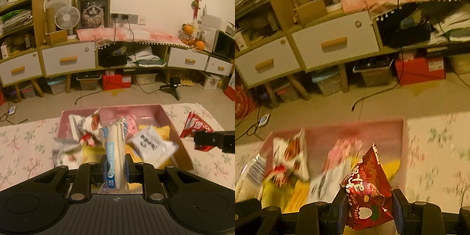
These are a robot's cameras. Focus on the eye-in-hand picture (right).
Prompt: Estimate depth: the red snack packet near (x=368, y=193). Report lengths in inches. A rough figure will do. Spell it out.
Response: Five inches

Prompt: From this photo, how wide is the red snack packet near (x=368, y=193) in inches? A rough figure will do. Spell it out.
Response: One inch

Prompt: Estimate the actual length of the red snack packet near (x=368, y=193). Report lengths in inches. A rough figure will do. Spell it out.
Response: Two inches

